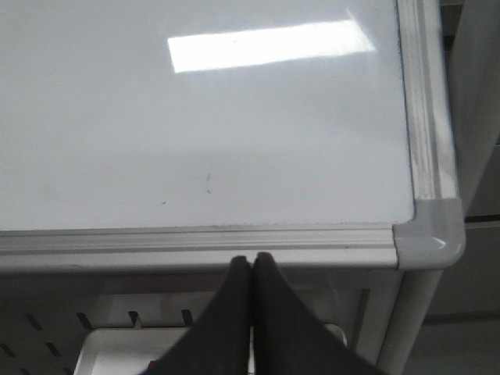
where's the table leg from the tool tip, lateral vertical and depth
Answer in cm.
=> Right: 11.1cm, down: 12.0cm, forward: 12.2cm
